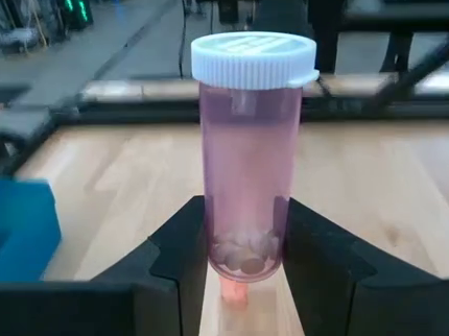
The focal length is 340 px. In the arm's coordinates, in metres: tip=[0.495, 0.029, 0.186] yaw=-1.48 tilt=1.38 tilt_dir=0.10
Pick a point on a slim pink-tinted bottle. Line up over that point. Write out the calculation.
Slim pink-tinted bottle: pixel (254, 71)
Where the gripper would land: (244, 213)
Error right in the image: about 0.002 m
Error up in the image: about -0.021 m (measured parallel to the ground, though from here the point appears above the landing spot)
Image right, in the arm's axes = (cos(yaw), sin(yaw)) = (cos(-1.48), sin(-1.48)) = (0.091, -0.996)
Image up, in the arm's axes = (-sin(yaw), cos(yaw)) = (0.996, 0.091)
Move = error right * image right + error up * image up = 0.002 * (0.091, -0.996) + (-0.021) * (0.996, 0.091) = (-0.021, -0.004) m
New position = tip + move = (0.495, 0.029) + (-0.021, -0.004) = (0.474, 0.025) m
Distance to move = sqrt((-0.021)^2 + (-0.004)^2) = 0.021 m
Lined up to begin with (within 0.02 m)? 0.021 >= 0.02, so no
